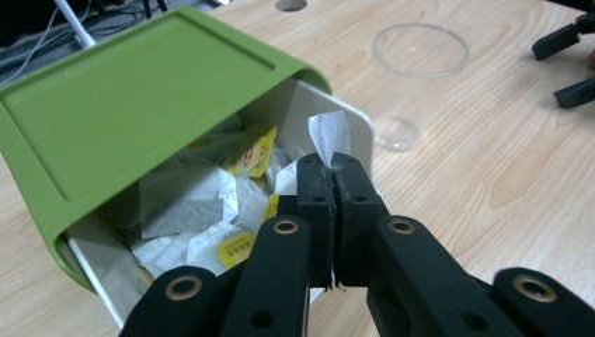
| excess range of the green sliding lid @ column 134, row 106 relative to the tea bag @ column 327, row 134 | 36 mm |
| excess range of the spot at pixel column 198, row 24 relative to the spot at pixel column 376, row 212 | 121 mm |
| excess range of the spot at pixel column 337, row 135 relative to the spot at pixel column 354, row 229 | 48 mm |
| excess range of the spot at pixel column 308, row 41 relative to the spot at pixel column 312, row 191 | 324 mm |
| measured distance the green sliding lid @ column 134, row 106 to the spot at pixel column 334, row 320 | 184 mm |
